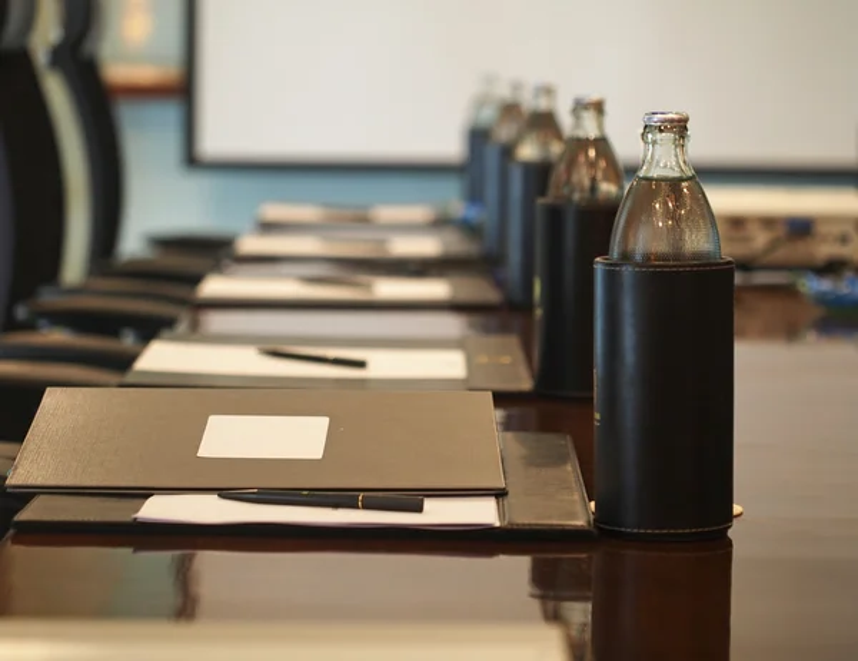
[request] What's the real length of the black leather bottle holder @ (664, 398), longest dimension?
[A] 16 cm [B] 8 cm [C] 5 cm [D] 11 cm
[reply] A
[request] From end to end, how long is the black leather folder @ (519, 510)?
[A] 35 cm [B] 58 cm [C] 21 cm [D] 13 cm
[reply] A
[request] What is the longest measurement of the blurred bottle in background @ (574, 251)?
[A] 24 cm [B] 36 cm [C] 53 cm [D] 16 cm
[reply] A
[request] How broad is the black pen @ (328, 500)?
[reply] 1 cm.
